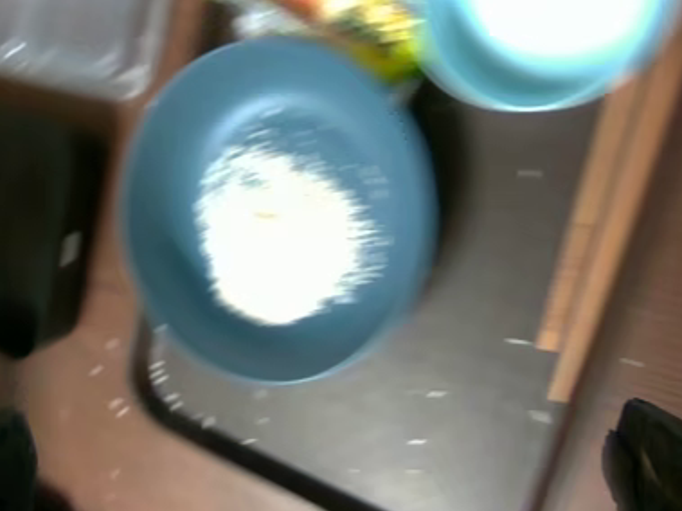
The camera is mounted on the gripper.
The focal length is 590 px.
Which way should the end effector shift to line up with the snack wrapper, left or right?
right

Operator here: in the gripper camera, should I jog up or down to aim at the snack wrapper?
up

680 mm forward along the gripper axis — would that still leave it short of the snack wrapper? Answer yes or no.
no

